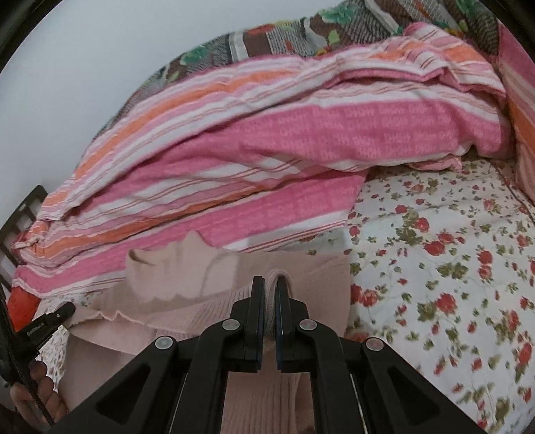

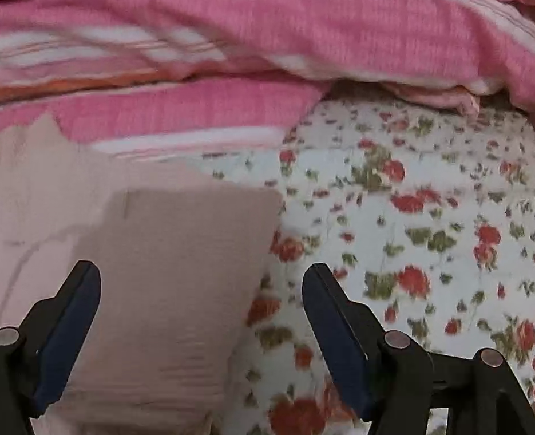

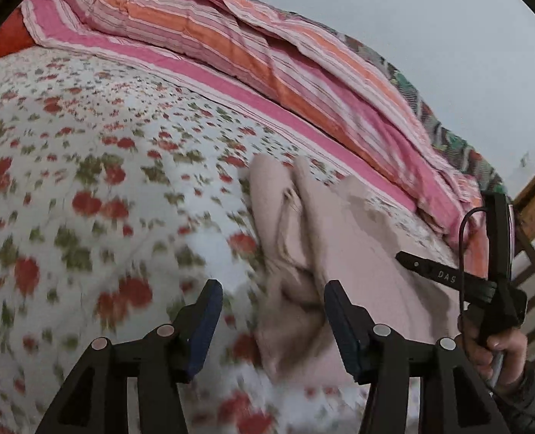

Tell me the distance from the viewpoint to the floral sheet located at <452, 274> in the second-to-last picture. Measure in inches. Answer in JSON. {"answer_in": 7.1}
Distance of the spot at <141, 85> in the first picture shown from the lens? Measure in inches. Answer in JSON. {"answer_in": 13.6}
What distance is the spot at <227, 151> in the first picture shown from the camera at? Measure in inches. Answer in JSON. {"answer_in": 9.1}
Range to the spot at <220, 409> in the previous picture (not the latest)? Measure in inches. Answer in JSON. {"answer_in": 5.1}
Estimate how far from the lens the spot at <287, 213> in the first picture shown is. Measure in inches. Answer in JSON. {"answer_in": 10.1}
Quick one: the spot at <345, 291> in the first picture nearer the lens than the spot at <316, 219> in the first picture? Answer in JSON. {"answer": true}
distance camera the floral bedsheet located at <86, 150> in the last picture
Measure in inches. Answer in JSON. {"answer_in": 5.4}
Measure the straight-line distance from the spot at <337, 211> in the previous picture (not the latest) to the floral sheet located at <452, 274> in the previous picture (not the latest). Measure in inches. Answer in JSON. {"answer_in": 3.2}
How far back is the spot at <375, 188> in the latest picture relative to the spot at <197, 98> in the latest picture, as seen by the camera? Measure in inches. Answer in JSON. {"answer_in": 5.9}
